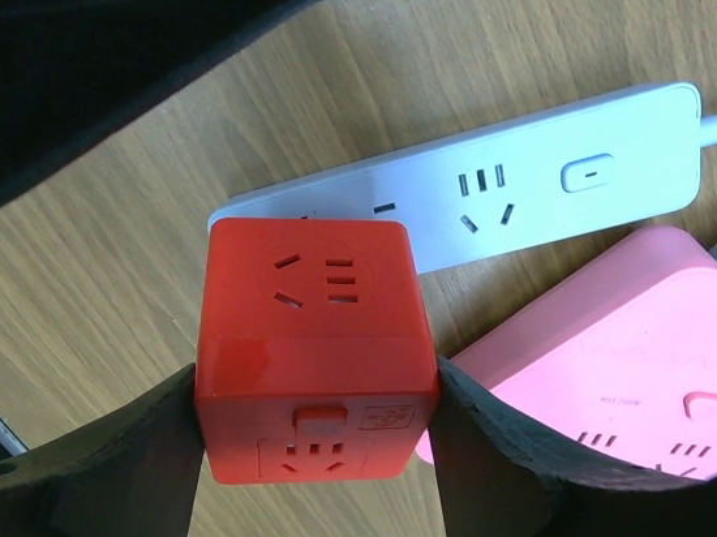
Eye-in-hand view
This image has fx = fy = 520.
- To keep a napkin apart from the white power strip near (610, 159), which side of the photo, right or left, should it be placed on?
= left
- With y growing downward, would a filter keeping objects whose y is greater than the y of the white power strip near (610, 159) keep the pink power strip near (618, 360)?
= yes
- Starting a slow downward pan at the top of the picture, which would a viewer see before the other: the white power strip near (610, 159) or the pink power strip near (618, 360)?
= the white power strip
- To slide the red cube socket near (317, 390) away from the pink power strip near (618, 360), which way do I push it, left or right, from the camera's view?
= left
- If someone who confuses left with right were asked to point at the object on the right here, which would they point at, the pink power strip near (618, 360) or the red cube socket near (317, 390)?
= the red cube socket
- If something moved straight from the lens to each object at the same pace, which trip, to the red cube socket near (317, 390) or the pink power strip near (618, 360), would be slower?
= the pink power strip
